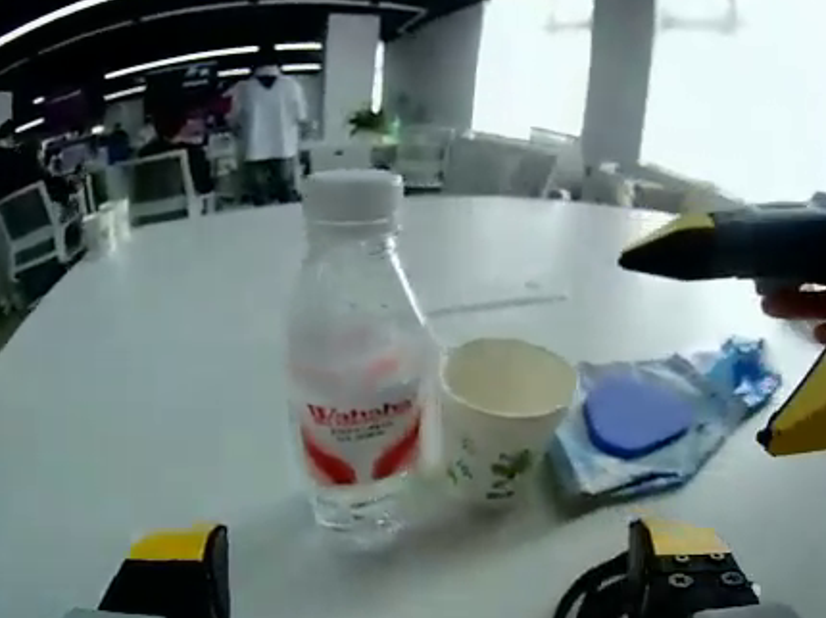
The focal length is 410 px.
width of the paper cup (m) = 0.056
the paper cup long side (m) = 0.091
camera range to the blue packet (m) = 0.297
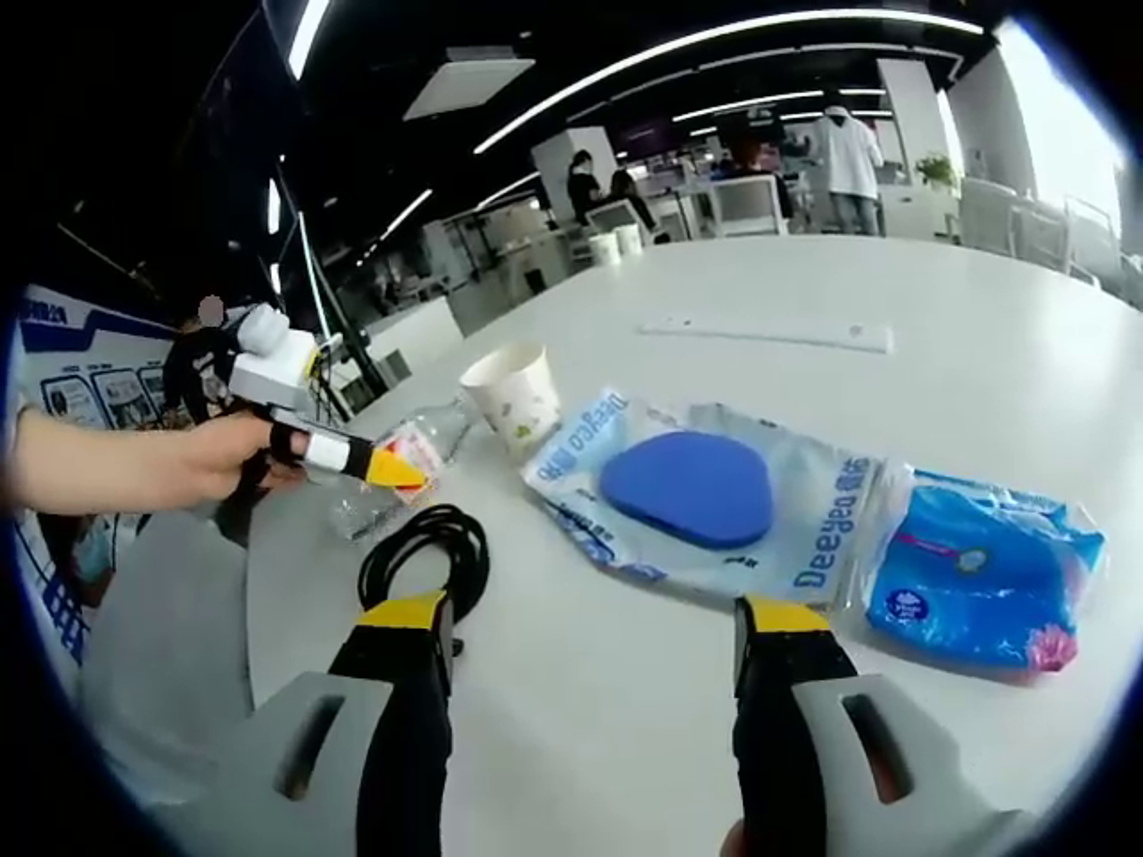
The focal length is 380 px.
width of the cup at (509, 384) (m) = 0.057
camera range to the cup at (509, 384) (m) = 0.246
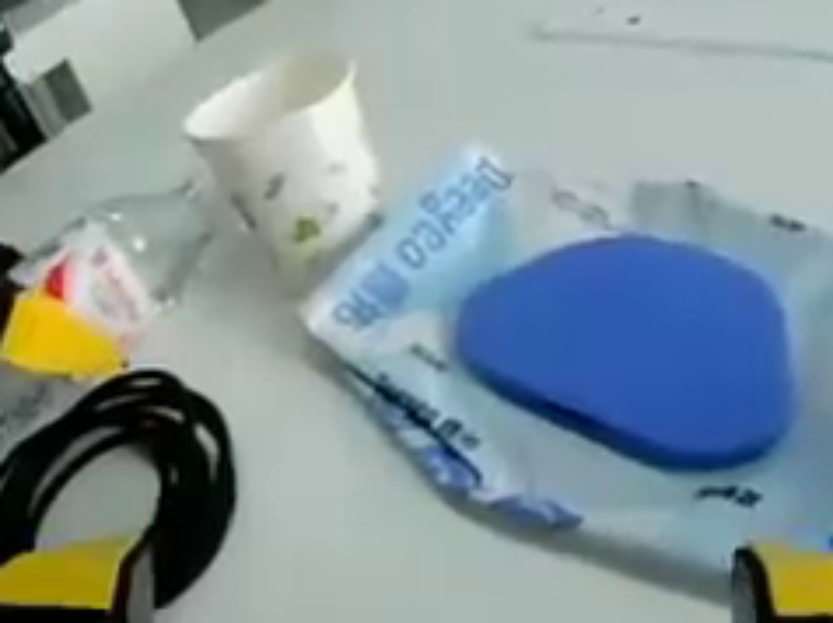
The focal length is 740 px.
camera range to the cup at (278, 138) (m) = 0.245
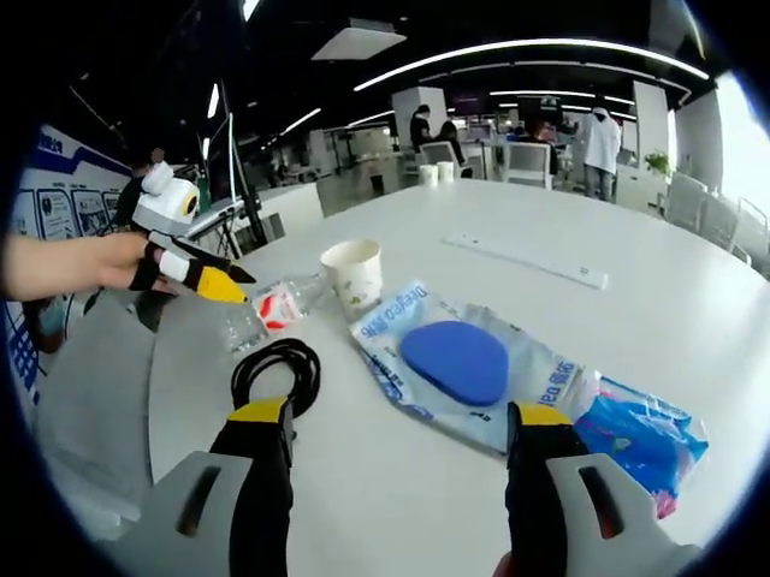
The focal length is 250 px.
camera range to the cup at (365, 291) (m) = 0.270
